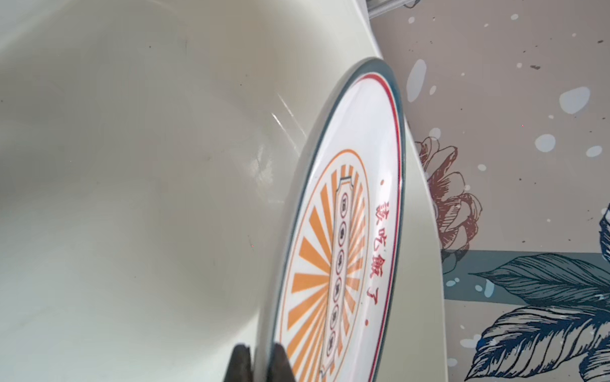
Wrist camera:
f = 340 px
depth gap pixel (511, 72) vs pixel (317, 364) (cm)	38
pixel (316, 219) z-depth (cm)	14
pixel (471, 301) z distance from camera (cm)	64
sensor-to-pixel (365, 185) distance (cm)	20
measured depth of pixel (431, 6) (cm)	57
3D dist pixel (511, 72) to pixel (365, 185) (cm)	46
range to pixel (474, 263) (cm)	62
